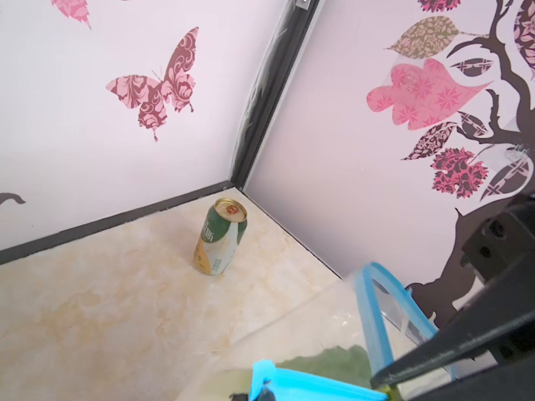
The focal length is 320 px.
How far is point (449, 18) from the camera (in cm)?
52.0
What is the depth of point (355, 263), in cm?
73.1
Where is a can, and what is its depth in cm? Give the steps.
Pixel: (225, 220)
Edge pixels: (206, 273), (234, 200)
Size in pixels = √((234 - 206)² + (273 - 200)²) = 78 px
Actual size ≈ 12.2 cm
Distance from the camera = focal length × actual size / size in pixels = 320 × 12.2 / 78 = 50.1 cm
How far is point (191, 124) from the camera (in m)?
0.649
